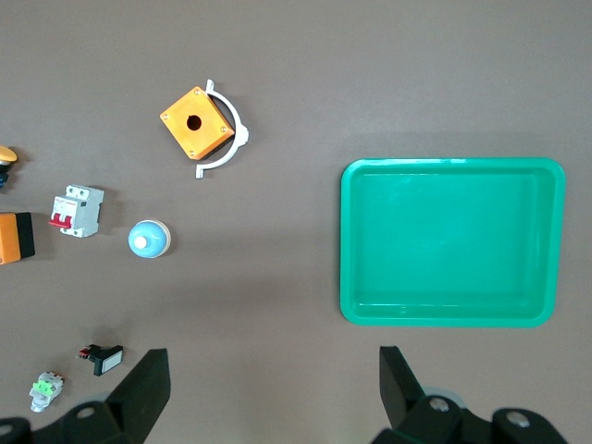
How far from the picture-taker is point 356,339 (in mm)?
606

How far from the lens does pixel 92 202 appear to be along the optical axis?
57.3cm

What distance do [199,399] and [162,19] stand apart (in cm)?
63.9

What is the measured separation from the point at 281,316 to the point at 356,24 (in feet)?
1.575

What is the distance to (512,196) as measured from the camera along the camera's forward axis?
0.558m

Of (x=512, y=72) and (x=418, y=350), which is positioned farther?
(x=418, y=350)

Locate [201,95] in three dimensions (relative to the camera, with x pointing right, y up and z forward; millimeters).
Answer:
(-138, 182, 508)

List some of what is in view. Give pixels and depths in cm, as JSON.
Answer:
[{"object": "green tray", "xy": [451, 242], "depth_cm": 57.4}]

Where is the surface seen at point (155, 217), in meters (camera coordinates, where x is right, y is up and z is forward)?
(-0.238, 0.009, 0.597)

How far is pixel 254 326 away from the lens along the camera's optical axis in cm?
61.3

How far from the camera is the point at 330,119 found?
561mm

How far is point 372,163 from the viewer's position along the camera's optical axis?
0.537 m

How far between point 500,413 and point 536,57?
1.993 feet

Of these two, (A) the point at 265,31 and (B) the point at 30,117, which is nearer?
(A) the point at 265,31

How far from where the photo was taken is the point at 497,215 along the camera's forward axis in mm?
563

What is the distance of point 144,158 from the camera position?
58.5 centimetres

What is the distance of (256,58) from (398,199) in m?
0.313

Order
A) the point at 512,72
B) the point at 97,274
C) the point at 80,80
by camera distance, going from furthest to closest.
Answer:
1. the point at 97,274
2. the point at 80,80
3. the point at 512,72
